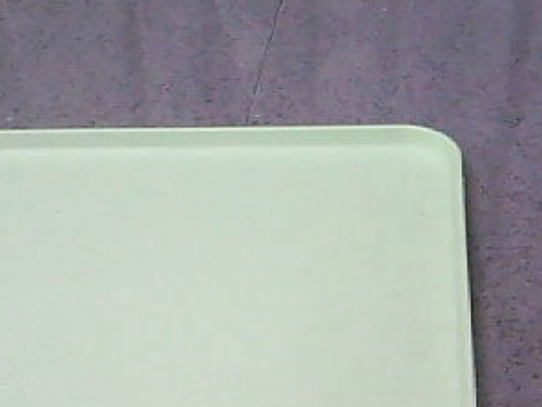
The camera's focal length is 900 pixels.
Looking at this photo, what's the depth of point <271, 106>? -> About 0.575 m.
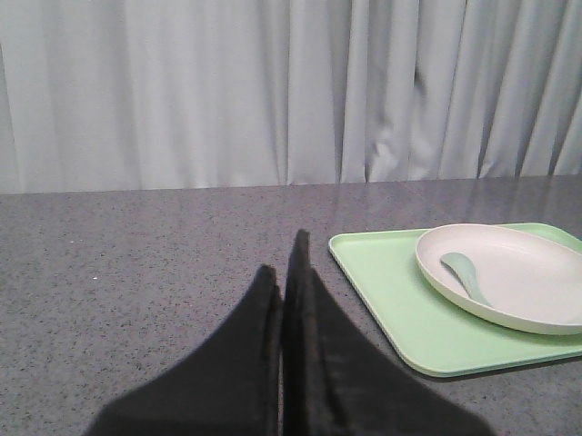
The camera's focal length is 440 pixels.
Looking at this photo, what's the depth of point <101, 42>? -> About 0.681 m.
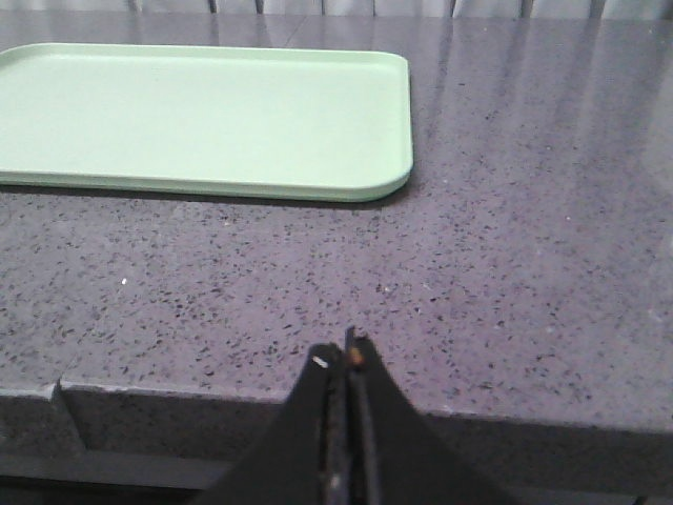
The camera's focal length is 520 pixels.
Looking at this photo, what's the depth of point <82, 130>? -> About 0.359 m.
